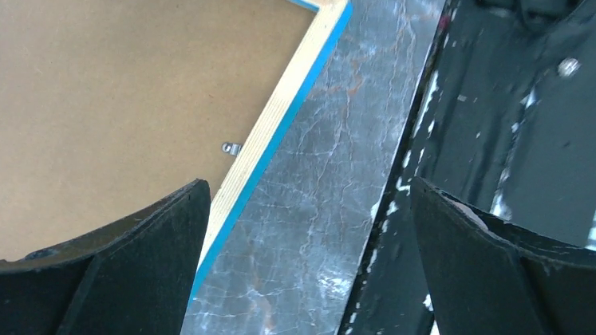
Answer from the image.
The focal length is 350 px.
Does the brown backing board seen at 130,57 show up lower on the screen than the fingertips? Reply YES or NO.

NO

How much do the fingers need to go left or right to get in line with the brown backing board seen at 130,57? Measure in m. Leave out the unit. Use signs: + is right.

-0.146

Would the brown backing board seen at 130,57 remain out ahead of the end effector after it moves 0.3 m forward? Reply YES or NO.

NO

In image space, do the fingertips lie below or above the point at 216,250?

above

